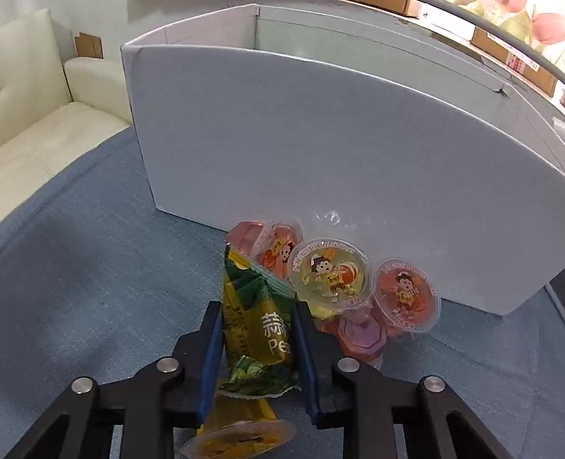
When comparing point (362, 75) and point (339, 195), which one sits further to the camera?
point (339, 195)

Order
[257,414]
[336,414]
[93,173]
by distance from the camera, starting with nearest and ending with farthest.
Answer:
[336,414] < [257,414] < [93,173]

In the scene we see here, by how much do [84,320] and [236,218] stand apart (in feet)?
0.371

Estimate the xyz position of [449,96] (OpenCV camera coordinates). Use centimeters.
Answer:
(17.9, -13.9, 24.2)

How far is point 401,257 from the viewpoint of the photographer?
157 mm

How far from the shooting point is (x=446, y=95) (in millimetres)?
243

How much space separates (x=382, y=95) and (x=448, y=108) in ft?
0.087

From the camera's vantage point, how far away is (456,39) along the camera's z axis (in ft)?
1.038

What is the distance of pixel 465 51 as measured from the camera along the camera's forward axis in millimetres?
306

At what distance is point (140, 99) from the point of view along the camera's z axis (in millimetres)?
125

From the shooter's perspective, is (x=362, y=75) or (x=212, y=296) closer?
(x=362, y=75)

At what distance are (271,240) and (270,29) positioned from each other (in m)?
0.240

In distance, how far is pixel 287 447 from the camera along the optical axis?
0.110 m

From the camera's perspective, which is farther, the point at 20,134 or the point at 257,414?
the point at 20,134

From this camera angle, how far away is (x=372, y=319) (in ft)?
0.426

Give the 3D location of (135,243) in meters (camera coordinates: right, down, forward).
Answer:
(-0.097, 0.009, 0.173)

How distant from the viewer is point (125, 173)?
0.214 metres

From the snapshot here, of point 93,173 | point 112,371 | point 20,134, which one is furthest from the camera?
point 20,134

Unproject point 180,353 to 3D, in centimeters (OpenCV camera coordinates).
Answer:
(-3.2, 4.0, 8.2)

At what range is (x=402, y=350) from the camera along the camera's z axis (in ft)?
0.487

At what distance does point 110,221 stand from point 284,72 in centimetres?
15.8

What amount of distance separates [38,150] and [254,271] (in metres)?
0.908

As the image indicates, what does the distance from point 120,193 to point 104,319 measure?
10.6cm
